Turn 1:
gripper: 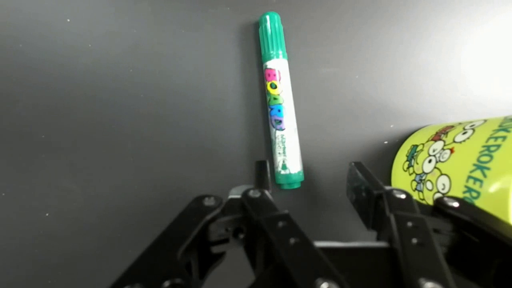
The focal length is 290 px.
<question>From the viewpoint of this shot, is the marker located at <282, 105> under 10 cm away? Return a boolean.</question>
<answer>False</answer>
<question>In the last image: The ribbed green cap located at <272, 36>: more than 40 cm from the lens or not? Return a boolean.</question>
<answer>False</answer>
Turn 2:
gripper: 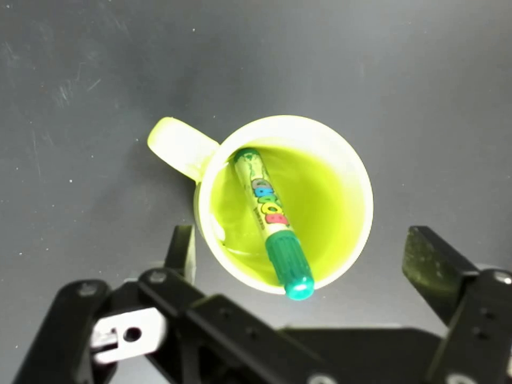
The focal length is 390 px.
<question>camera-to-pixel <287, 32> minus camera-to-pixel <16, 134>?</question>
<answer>4.0 cm</answer>
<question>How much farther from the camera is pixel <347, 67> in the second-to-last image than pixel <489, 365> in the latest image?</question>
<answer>14.0 cm</answer>
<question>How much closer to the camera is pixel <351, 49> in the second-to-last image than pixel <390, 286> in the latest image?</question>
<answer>8.8 cm</answer>
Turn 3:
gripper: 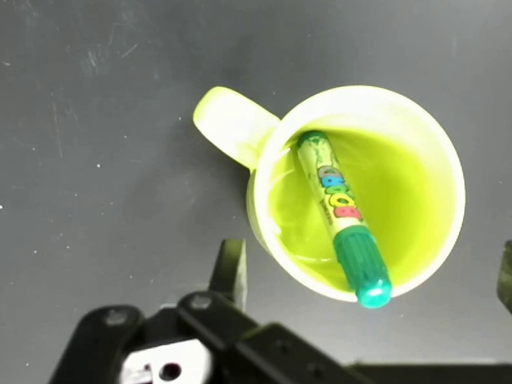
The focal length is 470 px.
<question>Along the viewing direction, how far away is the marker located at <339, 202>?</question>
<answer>20.8 cm</answer>
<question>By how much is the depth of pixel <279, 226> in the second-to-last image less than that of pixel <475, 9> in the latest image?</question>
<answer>9.4 cm</answer>
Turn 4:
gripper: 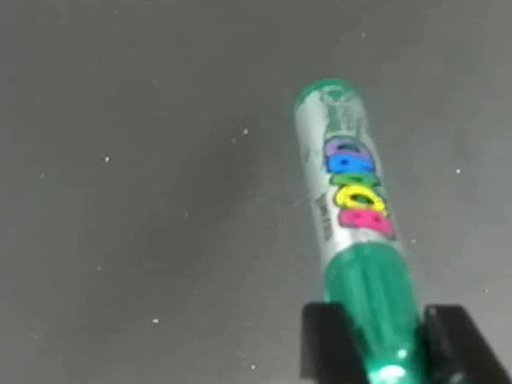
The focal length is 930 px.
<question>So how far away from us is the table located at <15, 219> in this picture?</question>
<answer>36.4 cm</answer>
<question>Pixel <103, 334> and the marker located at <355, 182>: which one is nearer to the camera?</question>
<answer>The marker located at <355, 182></answer>
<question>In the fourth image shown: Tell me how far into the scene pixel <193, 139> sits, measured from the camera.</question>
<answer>35.9 cm</answer>
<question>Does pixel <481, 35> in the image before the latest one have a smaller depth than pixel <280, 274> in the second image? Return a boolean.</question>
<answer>False</answer>
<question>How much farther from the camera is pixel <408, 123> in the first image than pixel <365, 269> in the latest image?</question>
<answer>4.3 cm</answer>
